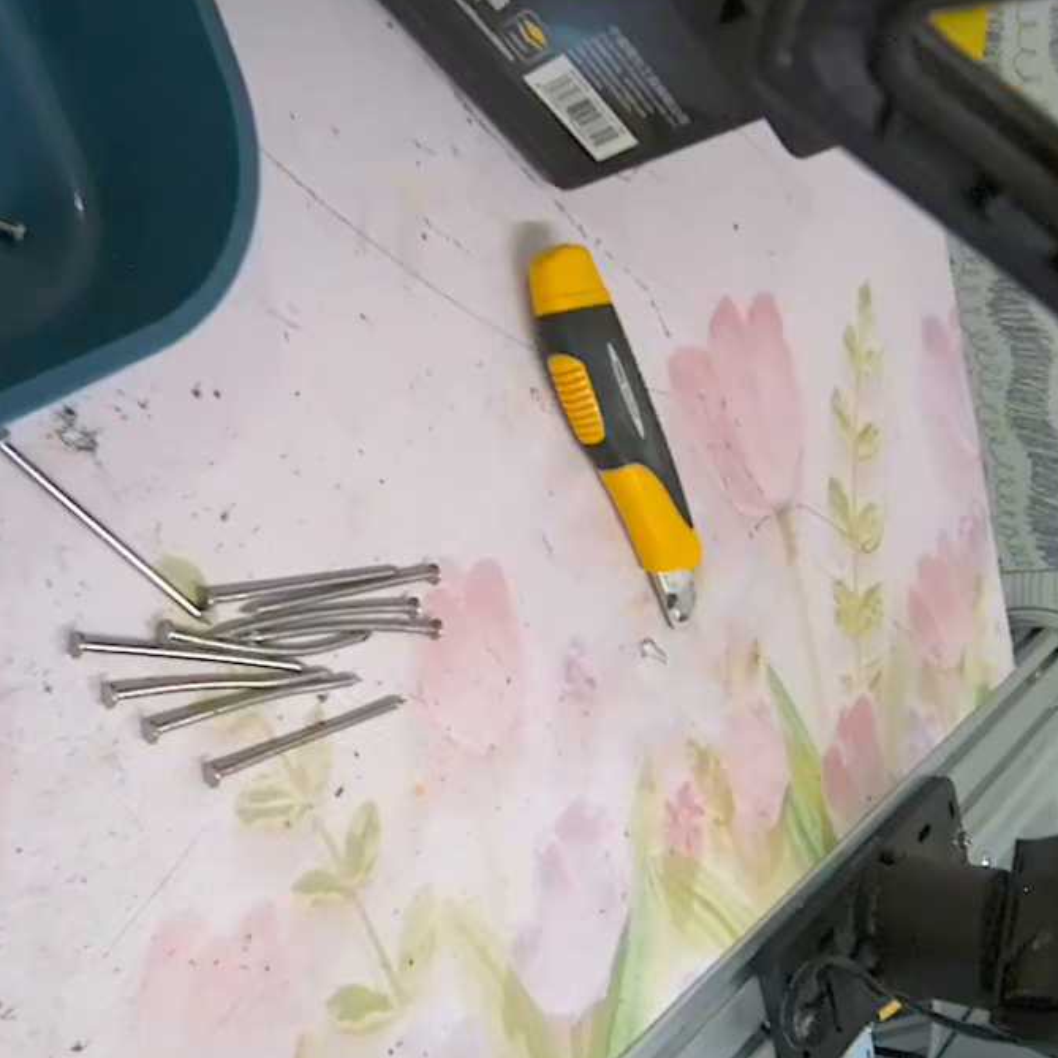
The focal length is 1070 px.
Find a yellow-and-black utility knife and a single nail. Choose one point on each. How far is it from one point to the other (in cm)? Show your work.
Yellow-and-black utility knife: at (619, 418), depth ≈ 40.7 cm
Single nail: at (92, 522), depth ≈ 28.4 cm
Offset in the image plane ≈ 16.4 cm
Depth offset = 40.7 - 28.4 = 12.3 cm
Distance = √(offset in the image plane² + depth offset²) = √(16.4² + 12.3²) = 20.5 cm
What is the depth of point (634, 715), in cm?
43.9
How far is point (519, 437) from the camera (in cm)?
39.9
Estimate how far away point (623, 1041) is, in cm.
42.6
